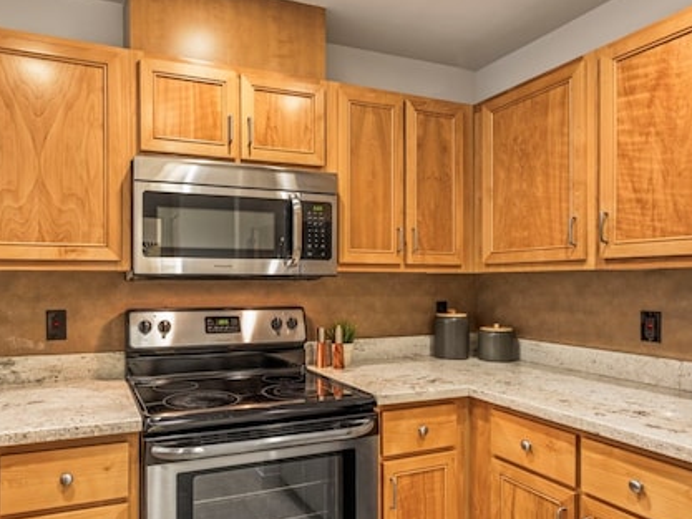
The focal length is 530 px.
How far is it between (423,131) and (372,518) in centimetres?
163

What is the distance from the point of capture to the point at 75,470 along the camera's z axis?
1.39 metres

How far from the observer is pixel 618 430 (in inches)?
60.4

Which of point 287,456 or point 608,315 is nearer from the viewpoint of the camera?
point 287,456

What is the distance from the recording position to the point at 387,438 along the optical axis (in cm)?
189

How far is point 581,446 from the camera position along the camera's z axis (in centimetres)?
166

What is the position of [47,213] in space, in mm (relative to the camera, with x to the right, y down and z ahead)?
(-1022, -159, 1691)

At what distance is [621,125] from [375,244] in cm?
97

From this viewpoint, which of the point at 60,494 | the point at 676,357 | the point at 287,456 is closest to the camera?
the point at 60,494

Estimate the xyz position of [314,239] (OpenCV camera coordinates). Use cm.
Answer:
(-13, -8, 211)

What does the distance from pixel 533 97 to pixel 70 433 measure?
2125 mm

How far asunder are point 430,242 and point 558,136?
0.66 m

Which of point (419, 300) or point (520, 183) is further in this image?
point (419, 300)

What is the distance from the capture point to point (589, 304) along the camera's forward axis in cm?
243

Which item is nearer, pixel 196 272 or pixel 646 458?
pixel 646 458

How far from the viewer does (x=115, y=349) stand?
2.05 metres

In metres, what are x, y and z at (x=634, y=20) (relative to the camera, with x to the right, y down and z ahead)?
(1.12, -0.94, 2.29)

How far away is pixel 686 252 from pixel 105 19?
89.9 inches

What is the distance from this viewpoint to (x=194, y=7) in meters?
2.03

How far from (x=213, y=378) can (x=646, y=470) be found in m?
1.46

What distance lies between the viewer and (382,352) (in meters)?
2.66

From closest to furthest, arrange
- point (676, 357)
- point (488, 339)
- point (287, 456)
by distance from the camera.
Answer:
1. point (287, 456)
2. point (676, 357)
3. point (488, 339)

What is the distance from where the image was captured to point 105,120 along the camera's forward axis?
1.79m
